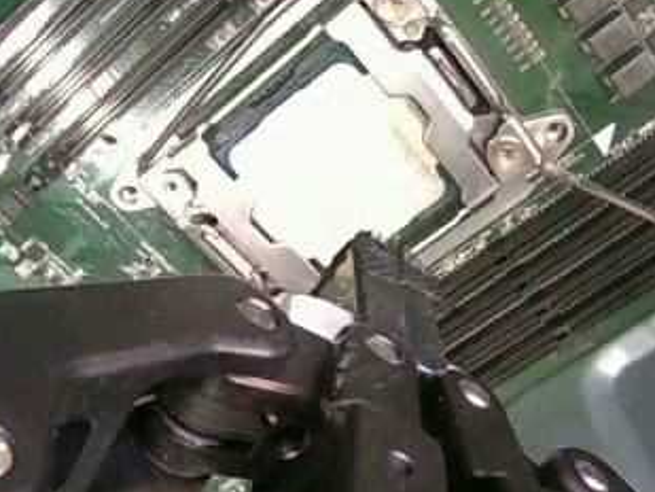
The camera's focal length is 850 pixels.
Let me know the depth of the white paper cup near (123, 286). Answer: There isn't a white paper cup in this view.
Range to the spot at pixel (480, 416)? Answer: 11.8 centimeters.
